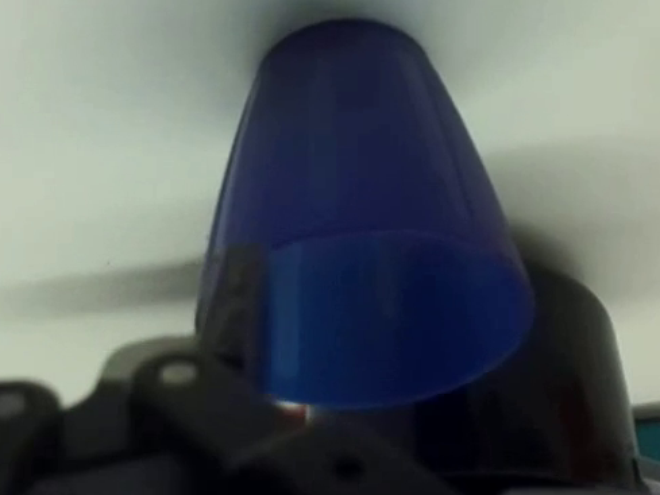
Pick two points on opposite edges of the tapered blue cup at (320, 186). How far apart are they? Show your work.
Real size ≈ 9.6 cm
Opposite edges: (268, 52), (404, 402)
Size in pixels = √((404 − 268)² + (402 − 52)²) = 375 px
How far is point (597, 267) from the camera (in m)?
0.36
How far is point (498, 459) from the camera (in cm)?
27.9
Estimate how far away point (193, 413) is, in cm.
10.8
